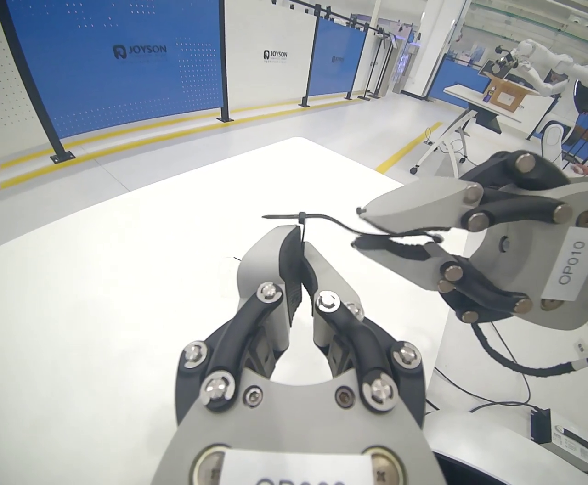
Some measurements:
| pixel 191,321 z distance from camera (centimeters) | 27.9 |
| pixel 392,11 depth from viewpoint (centimeters) | 391.3 |
| line length pixel 191,321 to pixel 423,219 (centimeters) | 29.0 |
